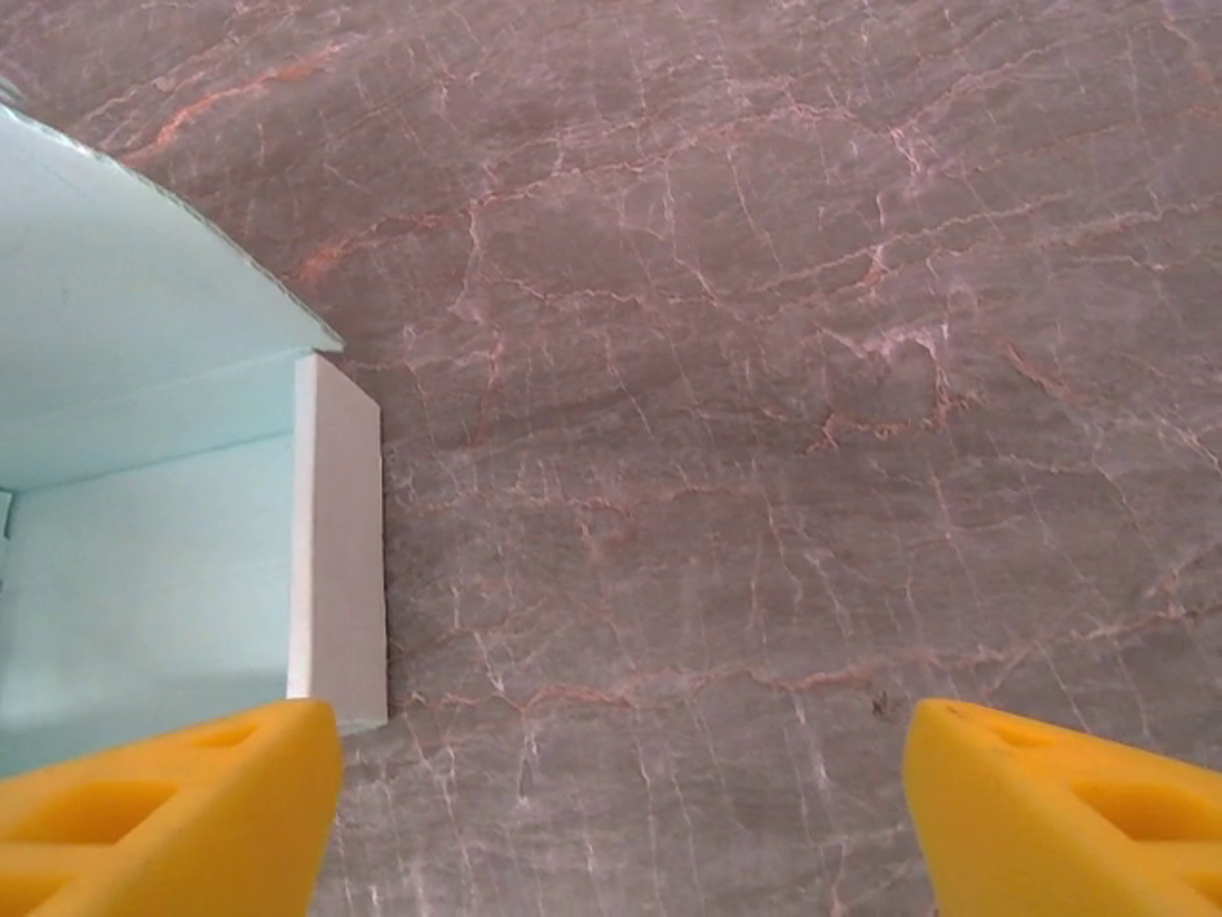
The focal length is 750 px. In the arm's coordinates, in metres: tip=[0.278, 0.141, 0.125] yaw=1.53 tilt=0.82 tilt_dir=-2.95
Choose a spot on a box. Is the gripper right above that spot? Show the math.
Box: pixel (193, 459)
Where the gripper would land: (722, 725)
Error right in the picture ~ -0.178 m
Error up in the picture ~ 0.086 m
Picture right, in the arm's axes = (cos(yaw), sin(yaw)) = (cos(1.53), sin(1.53)) = (0.041, 0.999)
Picture up, in the arm's axes = (-sin(yaw), cos(yaw)) = (-0.999, 0.041)
Move = error right * picture right + error up * picture up = -0.178 * (0.041, 0.999) + 0.086 * (-0.999, 0.041) = (-0.093, -0.174) m
New position = tip + move = (0.278, 0.141) + (-0.093, -0.174) = (0.185, -0.033) m
Distance to move = sqrt((-0.093)**2 + (-0.174)**2) = 0.197 m
Lined up (within 0.02 m)? 0.197 >= 0.02, so no
